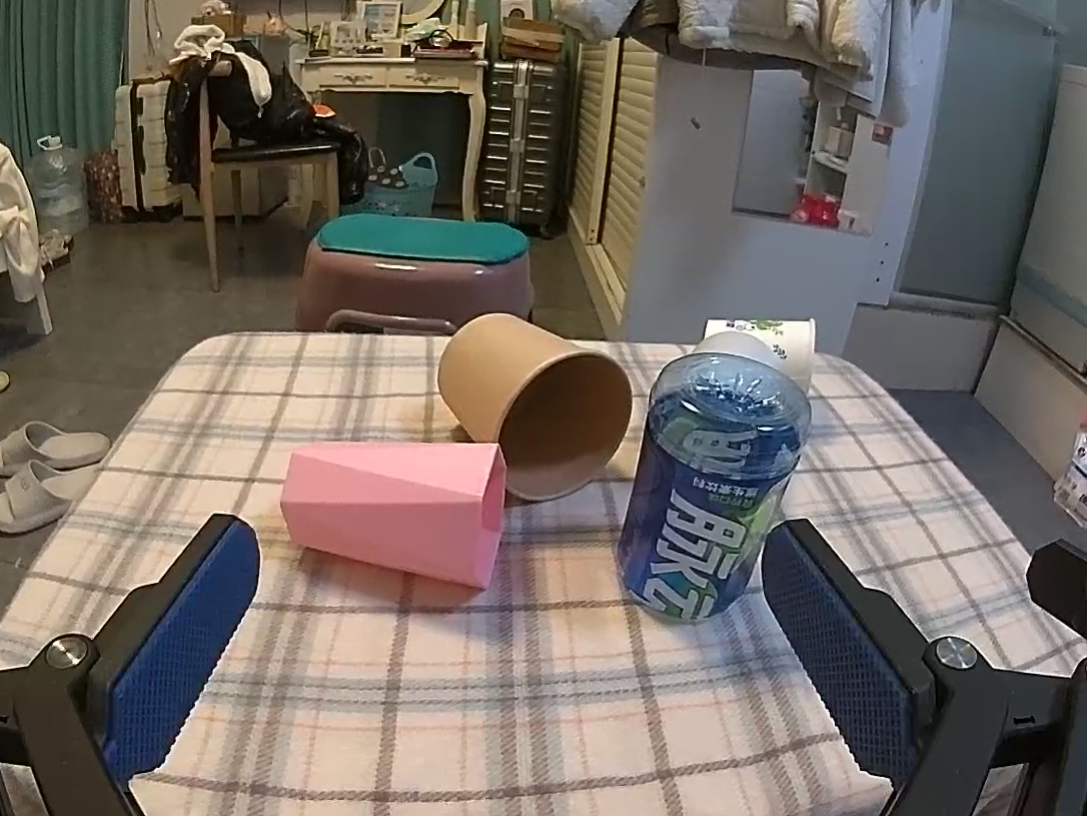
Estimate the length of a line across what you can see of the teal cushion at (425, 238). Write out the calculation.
Actual size ≈ 31.1 cm
Opposite edges: (320, 231), (527, 246)
Apparent size = √((527 - 320)² + (246 - 231)²) = 208 px
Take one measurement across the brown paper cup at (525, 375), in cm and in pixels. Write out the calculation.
Actual size ≈ 11.5 cm
Opposite edges: (482, 316), (598, 474)
Apparent size = √((598 - 482)² + (474 - 316)²) = 196 px
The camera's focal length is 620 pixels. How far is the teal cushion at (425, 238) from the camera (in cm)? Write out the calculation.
Depth = focal length · actual size / apparent size = 620 · 31.1 / 208 = 92.7 cm
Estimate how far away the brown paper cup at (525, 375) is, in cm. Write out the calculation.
Depth = focal length · actual size / apparent size = 620 · 11.5 / 196 = 36.4 cm
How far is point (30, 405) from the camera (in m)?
1.159
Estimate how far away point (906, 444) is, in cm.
39.6
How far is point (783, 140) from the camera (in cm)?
137.7
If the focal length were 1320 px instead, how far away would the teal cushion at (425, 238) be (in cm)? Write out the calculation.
Depth = focal length · actual size / apparent size = 1320 · 31.1 / 208 = 197.4 cm
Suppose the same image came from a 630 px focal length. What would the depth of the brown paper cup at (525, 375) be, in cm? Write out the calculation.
Depth = focal length · actual size / apparent size = 630 · 11.5 / 196 = 37.0 cm
